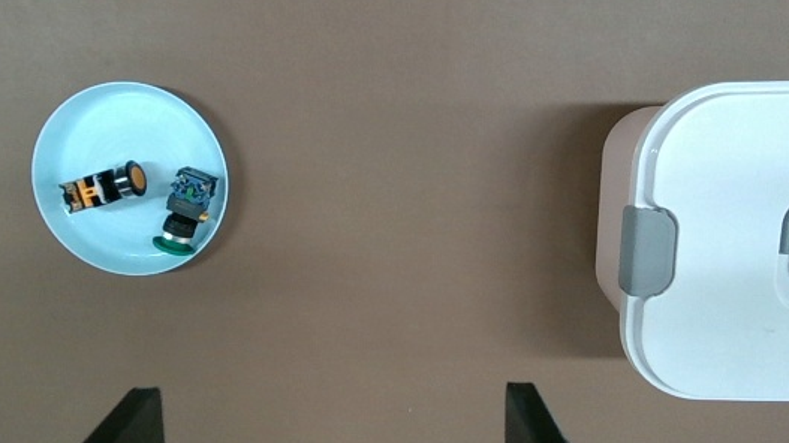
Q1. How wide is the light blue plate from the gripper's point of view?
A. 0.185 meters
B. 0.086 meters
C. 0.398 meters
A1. A

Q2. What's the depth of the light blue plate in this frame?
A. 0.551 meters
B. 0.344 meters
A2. A

